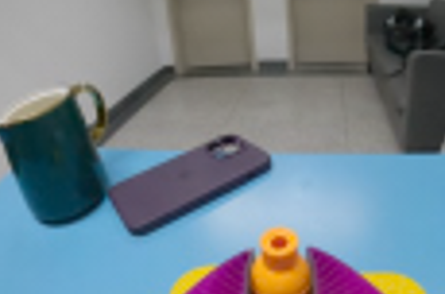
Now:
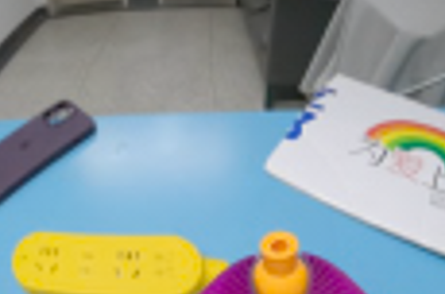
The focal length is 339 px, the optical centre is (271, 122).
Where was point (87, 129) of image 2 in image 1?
[262, 164]
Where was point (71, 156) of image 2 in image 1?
[242, 191]
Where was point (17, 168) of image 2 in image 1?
[174, 197]
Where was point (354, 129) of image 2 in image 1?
out of view
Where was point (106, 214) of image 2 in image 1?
hidden
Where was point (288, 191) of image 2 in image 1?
out of view
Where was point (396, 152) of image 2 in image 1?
out of view
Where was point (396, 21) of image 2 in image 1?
out of view
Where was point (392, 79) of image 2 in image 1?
out of view
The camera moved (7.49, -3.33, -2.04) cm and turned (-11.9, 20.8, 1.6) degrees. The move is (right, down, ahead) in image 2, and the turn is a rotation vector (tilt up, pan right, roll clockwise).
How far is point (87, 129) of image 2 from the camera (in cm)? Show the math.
Same point in image 1: (262, 164)
Lens distortion: too large to triangulate
Depth by eye ≈ 33.8 cm
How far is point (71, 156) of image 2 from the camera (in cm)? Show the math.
Same point in image 1: (242, 191)
Lens distortion: too large to triangulate
Depth by eye ≈ 31.8 cm
